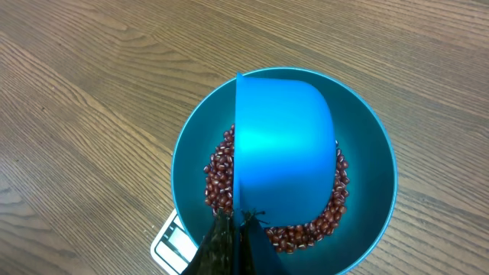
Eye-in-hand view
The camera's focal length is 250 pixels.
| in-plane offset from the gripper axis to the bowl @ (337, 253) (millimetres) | 71 to the right; 86 down |
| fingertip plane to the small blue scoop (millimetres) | 26 |
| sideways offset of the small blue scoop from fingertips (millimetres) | 18 to the right |
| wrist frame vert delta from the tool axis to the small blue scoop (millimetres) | 28 up |
